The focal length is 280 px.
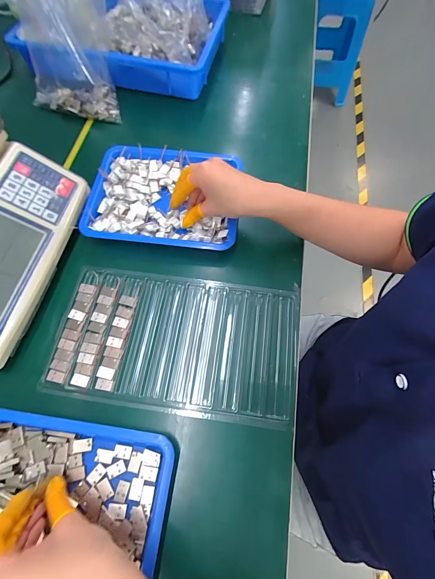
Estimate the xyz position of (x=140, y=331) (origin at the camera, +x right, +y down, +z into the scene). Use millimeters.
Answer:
(-96, 53, 353)

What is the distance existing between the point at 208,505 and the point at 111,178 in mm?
450

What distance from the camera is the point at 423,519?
167mm

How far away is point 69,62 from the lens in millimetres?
490

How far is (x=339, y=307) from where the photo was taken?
4.049ft

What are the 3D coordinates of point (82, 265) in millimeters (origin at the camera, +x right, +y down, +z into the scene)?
(-185, -33, 388)

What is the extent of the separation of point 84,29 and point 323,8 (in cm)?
140.4

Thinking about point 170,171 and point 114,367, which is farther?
point 170,171

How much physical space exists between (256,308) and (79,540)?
0.275 metres

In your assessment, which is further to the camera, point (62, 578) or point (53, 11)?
point (53, 11)

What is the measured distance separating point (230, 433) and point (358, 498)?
131mm

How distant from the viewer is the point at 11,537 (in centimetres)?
23.1

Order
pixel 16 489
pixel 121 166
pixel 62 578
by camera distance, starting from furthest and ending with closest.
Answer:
1. pixel 121 166
2. pixel 16 489
3. pixel 62 578

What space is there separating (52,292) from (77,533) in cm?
26.3

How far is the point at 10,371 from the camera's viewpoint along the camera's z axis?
0.336m

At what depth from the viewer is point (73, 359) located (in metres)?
0.335

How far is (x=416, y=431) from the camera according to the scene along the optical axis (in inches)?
7.14

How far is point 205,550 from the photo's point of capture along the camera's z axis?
27.1 cm

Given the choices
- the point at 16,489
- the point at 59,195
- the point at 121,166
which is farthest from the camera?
the point at 121,166

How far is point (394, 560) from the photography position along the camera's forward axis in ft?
0.633

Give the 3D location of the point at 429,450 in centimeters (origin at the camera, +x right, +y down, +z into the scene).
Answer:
(13.0, 9.8, 17.2)

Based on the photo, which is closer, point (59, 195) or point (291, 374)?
point (291, 374)

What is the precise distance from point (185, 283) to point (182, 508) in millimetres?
249
